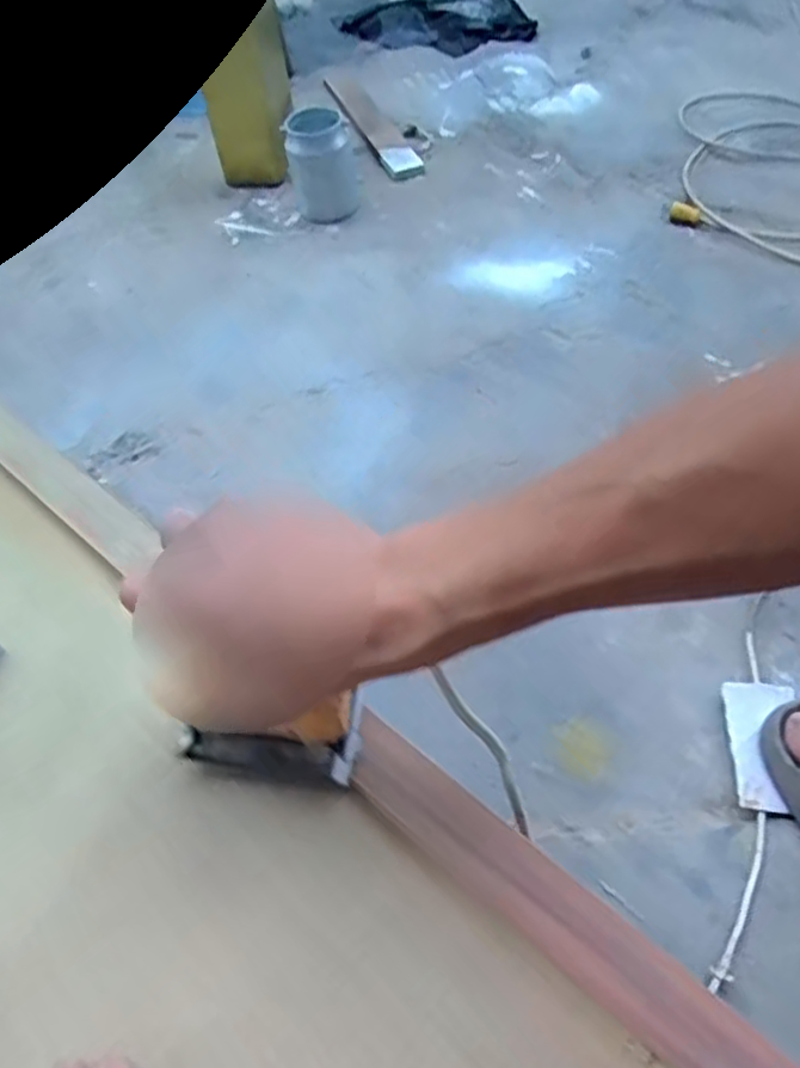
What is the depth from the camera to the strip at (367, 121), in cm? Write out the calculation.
Edge pixels: (335, 74), (412, 177)
Real span parallel to the image plane ≈ 22.5 cm
Apparent span = sqrt((412 - 335)^2 + (177 - 74)^2) = 129 px
Focal length ≈ 770 px
Distance = focal length * real span / apparent span = 770 * 22.5 / 129 = 134.3 cm
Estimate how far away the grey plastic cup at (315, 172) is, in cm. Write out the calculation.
Edge pixels: (310, 106), (333, 223)
Real span parallel to the image plane ≈ 17.9 cm
Apparent span = sqrt((333 - 310)^2 + (223 - 106)^2) = 119 px
Distance = focal length * real span / apparent span = 770 * 17.9 / 119 = 115.8 cm
